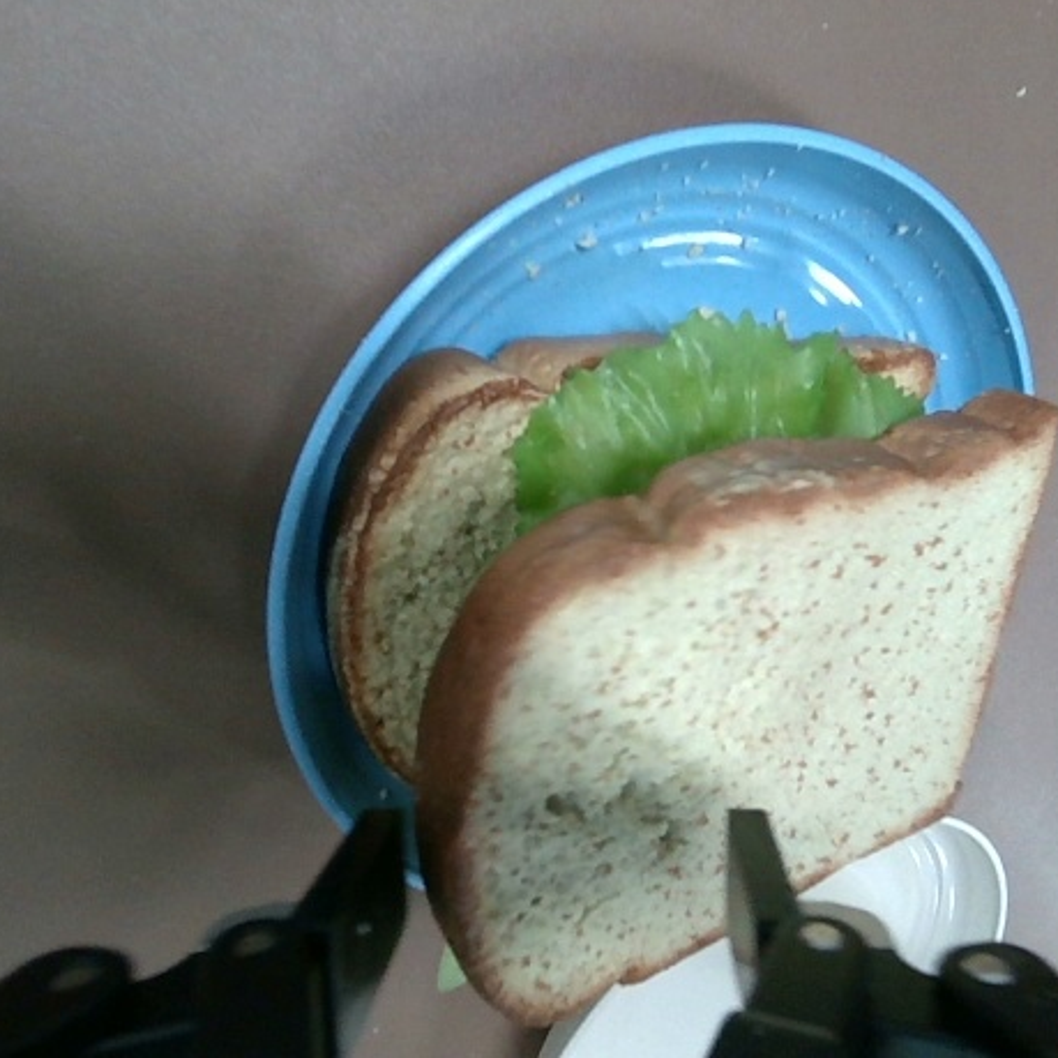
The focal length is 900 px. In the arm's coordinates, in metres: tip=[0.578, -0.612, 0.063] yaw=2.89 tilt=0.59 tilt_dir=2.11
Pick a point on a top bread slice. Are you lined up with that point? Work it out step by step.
Top bread slice: at (754, 667)
Where the gripper would land: (565, 852)
Gap right in the image ~ 0.036 m
Gap up in the image ~ 0.034 m
Image right, in the arm's axes = (cos(yaw), sin(yaw)) = (cos(2.89), sin(2.89)) = (-0.969, 0.249)
Image up, in the arm's axes = (-sin(yaw), cos(yaw)) = (-0.249, -0.969)
Move = gap right * image right + gap up * image up = 0.036 * (-0.969, 0.249) + 0.034 * (-0.249, -0.969) = (-0.043, -0.024) m
Target = tip + move = (0.578, -0.612) + (-0.043, -0.024) = (0.535, -0.636) m
Distance to move = sqrt((-0.043)**2 + (-0.024)**2) = 0.049 m
Lined up (within 0.02 m)? 0.049 >= 0.02, so no
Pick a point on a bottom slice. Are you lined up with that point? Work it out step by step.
Bottom slice: at (416, 554)
Where the gripper would land: (565, 852)
Gap right in the image ~ -0.010 m
Gap up in the image ~ 0.041 m
Image right, in the arm's axes = (cos(yaw), sin(yaw)) = (cos(2.89), sin(2.89)) = (-0.969, 0.249)
Image up, in the arm's axes = (-sin(yaw), cos(yaw)) = (-0.249, -0.969)
Move = gap right * image right + gap up * image up = -0.010 * (-0.969, 0.249) + 0.041 * (-0.249, -0.969) = (-0.001, -0.042) m
Target = tip + move = (0.578, -0.612) + (-0.001, -0.042) = (0.577, -0.654) m
Distance to move = sqrt((-0.001)**2 + (-0.042)**2) = 0.042 m
Lined up (within 0.02 m)? 0.042 >= 0.02, so no
